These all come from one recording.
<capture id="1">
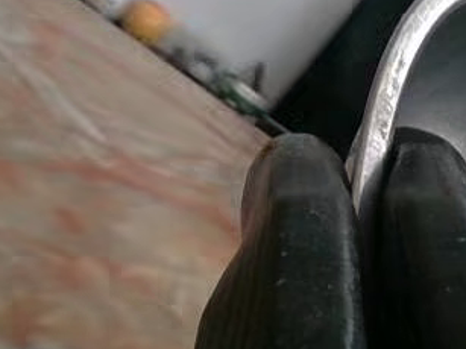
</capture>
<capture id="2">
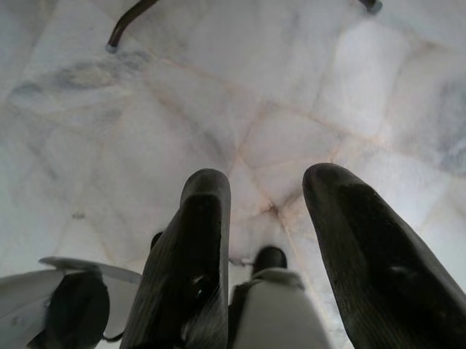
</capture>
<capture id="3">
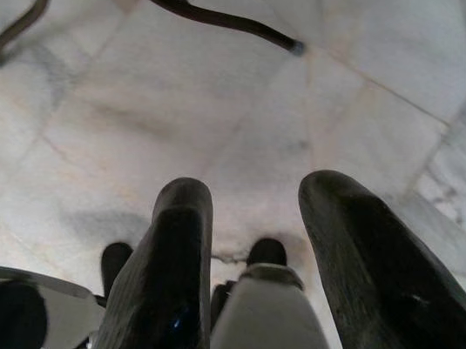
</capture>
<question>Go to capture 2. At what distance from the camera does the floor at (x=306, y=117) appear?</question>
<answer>65.1 cm</answer>
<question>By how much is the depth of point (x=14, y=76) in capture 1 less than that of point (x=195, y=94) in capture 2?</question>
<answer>13.1 cm</answer>
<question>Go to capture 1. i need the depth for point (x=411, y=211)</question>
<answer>7.3 cm</answer>
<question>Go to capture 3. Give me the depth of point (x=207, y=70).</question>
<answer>67.5 cm</answer>
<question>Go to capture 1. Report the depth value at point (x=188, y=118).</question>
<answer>83.3 cm</answer>
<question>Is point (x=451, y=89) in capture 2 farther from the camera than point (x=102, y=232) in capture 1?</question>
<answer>yes</answer>
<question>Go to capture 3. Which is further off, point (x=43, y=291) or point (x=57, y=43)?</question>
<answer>point (x=57, y=43)</answer>
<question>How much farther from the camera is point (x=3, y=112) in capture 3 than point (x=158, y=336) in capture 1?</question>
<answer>30.0 cm</answer>
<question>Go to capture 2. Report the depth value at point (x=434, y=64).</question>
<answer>62.8 cm</answer>
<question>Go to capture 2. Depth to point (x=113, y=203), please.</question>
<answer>68.8 cm</answer>
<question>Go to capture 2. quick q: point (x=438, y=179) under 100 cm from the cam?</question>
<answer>yes</answer>
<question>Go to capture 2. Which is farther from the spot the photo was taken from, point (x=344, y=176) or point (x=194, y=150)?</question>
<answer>point (x=194, y=150)</answer>
